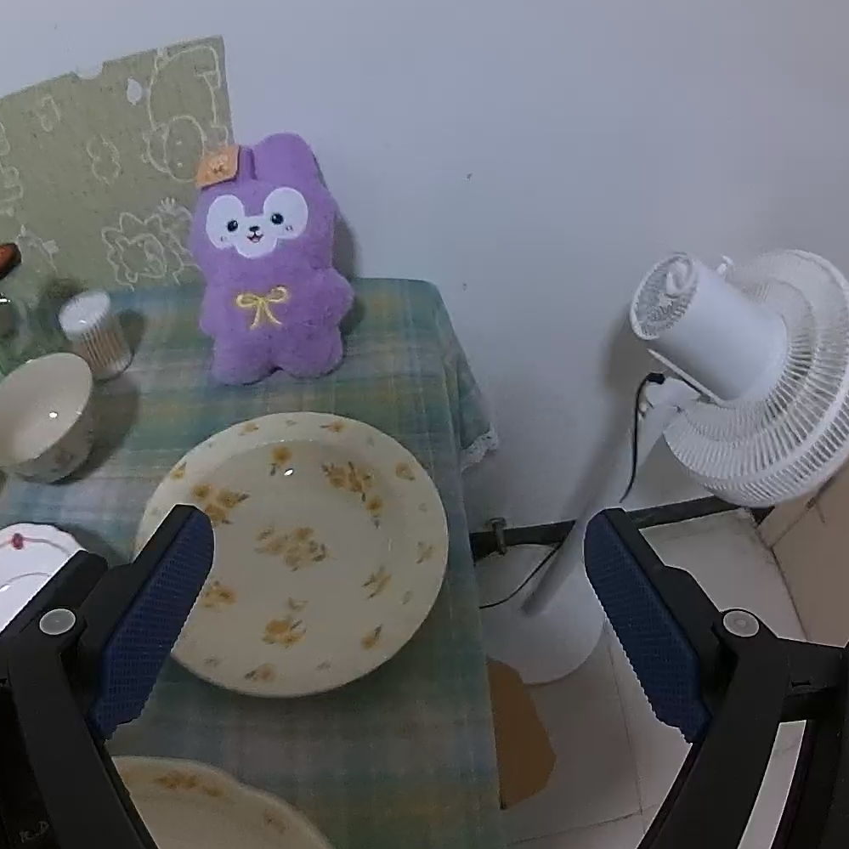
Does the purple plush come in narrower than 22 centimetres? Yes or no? yes
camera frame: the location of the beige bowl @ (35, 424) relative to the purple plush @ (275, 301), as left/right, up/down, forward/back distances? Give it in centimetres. 22.0 centimetres left, 10.4 centimetres down and 3.9 centimetres back
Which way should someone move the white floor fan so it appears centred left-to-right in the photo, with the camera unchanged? left
